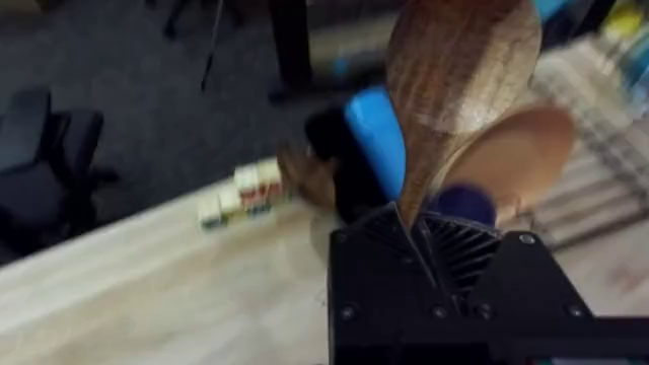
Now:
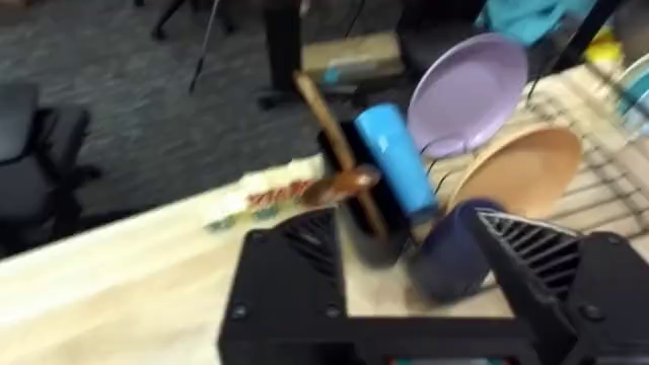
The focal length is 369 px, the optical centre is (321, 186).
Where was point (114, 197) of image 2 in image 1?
[131, 196]
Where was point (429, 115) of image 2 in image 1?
hidden
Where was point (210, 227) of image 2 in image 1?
[205, 225]
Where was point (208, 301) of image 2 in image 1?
[204, 296]
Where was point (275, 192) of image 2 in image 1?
[266, 187]
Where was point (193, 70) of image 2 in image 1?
[203, 67]
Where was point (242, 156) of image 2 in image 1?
[252, 152]
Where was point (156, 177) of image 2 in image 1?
[171, 176]
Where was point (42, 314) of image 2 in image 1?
[50, 312]
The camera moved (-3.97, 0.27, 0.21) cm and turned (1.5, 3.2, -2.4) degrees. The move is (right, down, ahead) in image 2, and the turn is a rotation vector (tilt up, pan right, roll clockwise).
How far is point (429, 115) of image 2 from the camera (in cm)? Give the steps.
Same point in image 1: hidden, so can't triangulate
Depth by eye ~ 50.7 cm
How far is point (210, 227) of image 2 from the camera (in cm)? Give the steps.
Same point in image 1: (205, 225)
Lens distortion: small
With the camera's turn undone = (205, 225) rotated by (-1.5, -3.2, 2.4) degrees = (180, 230)
Shift in x = 180 - 210 = -30 px
Pixels from centre = 180 - 321 = -141 px
Depth = (focal length * move right - pixels from centre * move ahead) / shift = (369 * (-3.97) - (-141) * 0.21) / (-30) = (-1464.93 - (-29.61)) / (-30) = -1435.32 / (-30) = 47.8 cm
